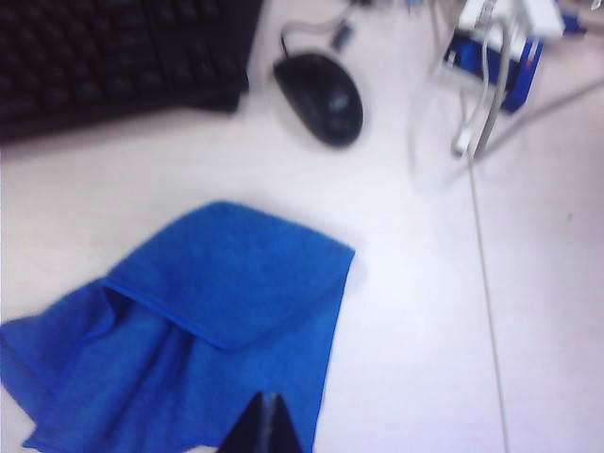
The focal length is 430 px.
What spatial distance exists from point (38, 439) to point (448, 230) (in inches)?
13.85

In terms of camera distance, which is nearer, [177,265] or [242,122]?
[177,265]

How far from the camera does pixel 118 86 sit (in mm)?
349

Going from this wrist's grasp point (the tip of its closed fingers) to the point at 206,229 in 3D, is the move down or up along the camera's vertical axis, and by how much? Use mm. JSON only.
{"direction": "up", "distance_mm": 36}

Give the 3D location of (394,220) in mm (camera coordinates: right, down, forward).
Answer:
(78, -7, 391)

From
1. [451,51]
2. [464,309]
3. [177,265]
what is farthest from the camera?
[451,51]

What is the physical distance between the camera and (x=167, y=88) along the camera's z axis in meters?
0.360

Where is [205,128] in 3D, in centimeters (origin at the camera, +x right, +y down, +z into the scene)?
(-9.6, -9.1, 39.4)

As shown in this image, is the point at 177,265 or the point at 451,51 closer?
the point at 177,265

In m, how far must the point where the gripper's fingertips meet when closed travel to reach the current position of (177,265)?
0.225

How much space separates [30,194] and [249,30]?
0.251 metres

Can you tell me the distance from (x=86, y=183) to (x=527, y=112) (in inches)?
17.16

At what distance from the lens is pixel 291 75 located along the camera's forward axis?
1.300 feet

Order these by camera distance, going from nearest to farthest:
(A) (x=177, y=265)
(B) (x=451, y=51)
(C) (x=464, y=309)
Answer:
(A) (x=177, y=265) < (C) (x=464, y=309) < (B) (x=451, y=51)

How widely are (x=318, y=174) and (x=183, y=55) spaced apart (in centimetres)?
15.4

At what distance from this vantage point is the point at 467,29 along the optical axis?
17.82 inches

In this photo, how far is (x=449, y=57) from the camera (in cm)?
43.9

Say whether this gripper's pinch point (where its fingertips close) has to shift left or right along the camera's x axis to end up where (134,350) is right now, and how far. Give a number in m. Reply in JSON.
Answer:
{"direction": "left", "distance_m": 0.109}

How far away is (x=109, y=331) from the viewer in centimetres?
30.9

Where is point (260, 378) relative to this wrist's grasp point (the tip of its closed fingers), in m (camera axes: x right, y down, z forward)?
(-0.028, 0.076, 0.228)

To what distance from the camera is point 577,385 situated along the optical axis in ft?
1.197

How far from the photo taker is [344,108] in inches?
15.19

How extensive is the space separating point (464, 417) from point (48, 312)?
12.68 inches

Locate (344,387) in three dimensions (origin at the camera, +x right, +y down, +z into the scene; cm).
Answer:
(2.7, 12.5, 33.6)

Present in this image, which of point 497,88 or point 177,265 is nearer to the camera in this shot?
point 177,265

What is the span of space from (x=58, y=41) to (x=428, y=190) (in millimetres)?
342

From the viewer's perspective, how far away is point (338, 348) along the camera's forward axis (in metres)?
0.345
